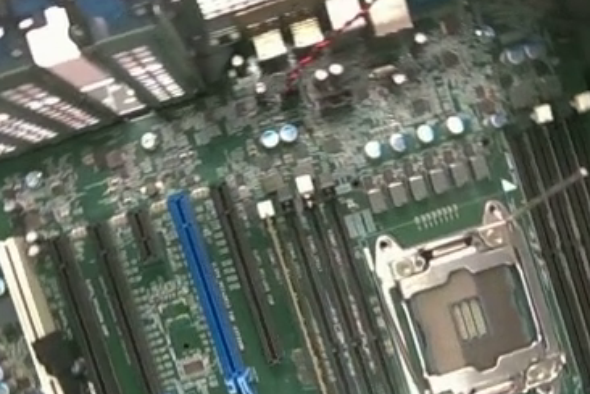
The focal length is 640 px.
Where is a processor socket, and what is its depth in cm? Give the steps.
Position in the image: (465, 301)
Edge pixels: (399, 331), (541, 288)
Size in the image = √((541 − 399)² + (331 − 288)²) = 148 px
Physical size ≈ 7.3 cm
Depth = focal length × physical size ÷ size in the image = 640 × 7.3 ÷ 148 = 31.6 cm
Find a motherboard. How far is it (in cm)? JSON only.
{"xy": [373, 236], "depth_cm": 31.1}
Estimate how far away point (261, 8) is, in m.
0.274
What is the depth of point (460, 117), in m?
0.310
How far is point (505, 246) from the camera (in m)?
0.307
